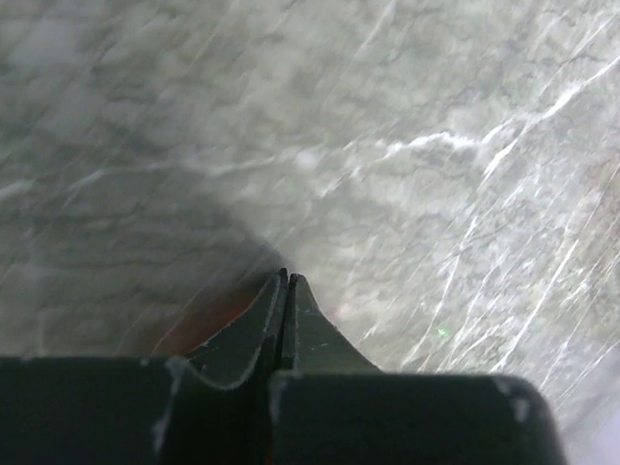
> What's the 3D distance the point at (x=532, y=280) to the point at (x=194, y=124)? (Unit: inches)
9.6
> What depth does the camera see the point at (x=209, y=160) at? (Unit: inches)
4.6
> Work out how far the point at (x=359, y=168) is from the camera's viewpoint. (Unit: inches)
5.9
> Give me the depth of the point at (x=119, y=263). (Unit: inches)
4.6
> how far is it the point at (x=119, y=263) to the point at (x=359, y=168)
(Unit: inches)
3.1
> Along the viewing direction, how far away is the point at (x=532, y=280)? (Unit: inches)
11.1
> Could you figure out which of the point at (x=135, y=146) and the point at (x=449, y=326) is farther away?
point at (x=449, y=326)
